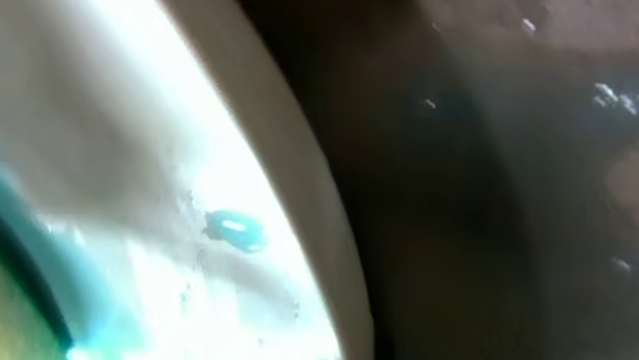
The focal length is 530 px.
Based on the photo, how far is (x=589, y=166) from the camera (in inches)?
2.38

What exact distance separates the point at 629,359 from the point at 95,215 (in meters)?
0.100

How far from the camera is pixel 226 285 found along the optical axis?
10.1cm

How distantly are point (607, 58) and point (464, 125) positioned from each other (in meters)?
0.018

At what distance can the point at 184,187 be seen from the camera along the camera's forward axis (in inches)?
3.66

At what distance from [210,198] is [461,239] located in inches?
1.66

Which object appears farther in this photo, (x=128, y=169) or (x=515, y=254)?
(x=128, y=169)

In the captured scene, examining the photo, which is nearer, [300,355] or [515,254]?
[515,254]

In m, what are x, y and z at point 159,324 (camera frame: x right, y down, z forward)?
(-0.035, 0.032, 0.120)

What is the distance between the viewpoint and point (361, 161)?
0.077 meters

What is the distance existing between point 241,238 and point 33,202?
0.193 ft

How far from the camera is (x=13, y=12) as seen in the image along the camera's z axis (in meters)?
0.093

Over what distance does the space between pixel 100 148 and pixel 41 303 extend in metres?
0.067

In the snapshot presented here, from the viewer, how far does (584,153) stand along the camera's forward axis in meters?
0.060

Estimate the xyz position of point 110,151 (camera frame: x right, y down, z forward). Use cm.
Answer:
(-3.7, -0.5, 9.9)

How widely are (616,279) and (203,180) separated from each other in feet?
0.208

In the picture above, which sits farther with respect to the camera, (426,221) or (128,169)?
(128,169)

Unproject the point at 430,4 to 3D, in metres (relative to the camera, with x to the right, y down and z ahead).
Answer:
(0.013, -0.021, 0.062)

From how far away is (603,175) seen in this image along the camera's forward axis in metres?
0.060

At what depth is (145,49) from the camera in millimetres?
81

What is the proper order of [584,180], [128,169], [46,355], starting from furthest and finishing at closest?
[46,355], [128,169], [584,180]

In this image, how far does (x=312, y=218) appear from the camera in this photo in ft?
0.255

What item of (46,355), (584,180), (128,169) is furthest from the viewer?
(46,355)
